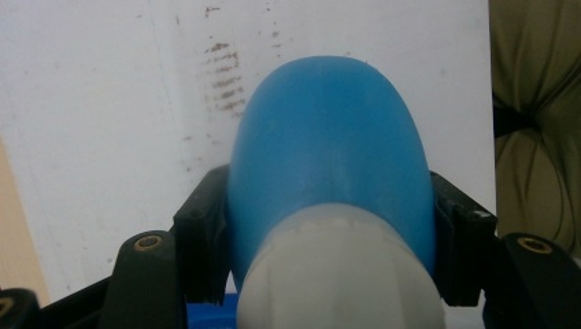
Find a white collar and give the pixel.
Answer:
(339, 273)

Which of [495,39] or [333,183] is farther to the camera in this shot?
[495,39]

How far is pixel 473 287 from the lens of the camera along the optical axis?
76 mm

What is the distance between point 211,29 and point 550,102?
0.433m

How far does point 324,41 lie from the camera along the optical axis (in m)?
0.268

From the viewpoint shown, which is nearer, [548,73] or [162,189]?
[162,189]

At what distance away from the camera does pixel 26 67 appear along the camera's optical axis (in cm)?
30.7

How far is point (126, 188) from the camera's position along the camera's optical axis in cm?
31.7

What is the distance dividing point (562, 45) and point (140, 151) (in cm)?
49.6

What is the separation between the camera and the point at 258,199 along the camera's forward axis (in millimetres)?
79

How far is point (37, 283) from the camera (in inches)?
14.10

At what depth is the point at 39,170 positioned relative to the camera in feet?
1.071

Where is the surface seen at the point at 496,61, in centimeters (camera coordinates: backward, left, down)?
(-37.6, -26.5, -13.2)

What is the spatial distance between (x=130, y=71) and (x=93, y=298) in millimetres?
285

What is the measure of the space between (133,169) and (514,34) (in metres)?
0.469

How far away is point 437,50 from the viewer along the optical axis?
259 mm

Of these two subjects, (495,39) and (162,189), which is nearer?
(162,189)

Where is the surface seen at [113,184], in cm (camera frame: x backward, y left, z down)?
(-31.8, 19.0, 2.2)
